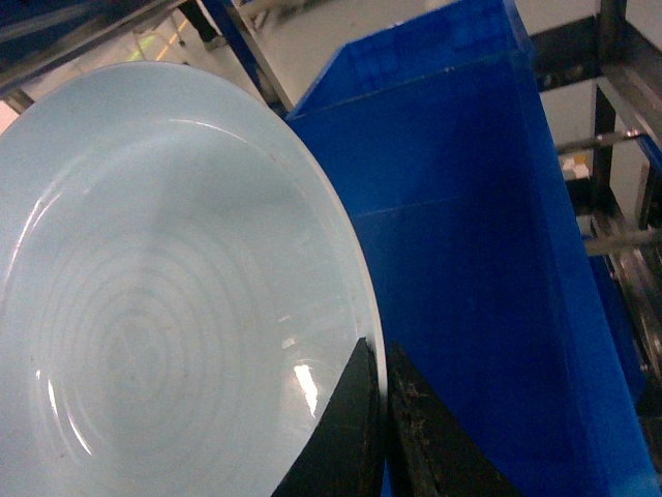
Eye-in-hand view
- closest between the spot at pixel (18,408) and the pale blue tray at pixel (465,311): spot at pixel (18,408)
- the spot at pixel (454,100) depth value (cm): 43.2
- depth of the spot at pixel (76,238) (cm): 14.8
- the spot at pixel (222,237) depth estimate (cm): 12.6
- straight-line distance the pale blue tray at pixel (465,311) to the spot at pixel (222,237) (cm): 33.6
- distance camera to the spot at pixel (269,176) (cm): 11.3
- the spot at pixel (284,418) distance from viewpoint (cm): 11.1
